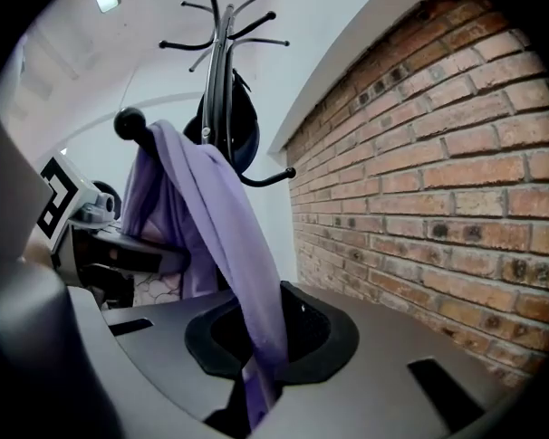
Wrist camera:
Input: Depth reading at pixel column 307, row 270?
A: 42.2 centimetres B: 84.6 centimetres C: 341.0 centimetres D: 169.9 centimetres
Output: B
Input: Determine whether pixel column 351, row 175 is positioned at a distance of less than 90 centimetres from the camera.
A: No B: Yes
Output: B
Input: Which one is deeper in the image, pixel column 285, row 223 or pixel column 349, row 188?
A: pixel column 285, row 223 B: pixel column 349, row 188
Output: A
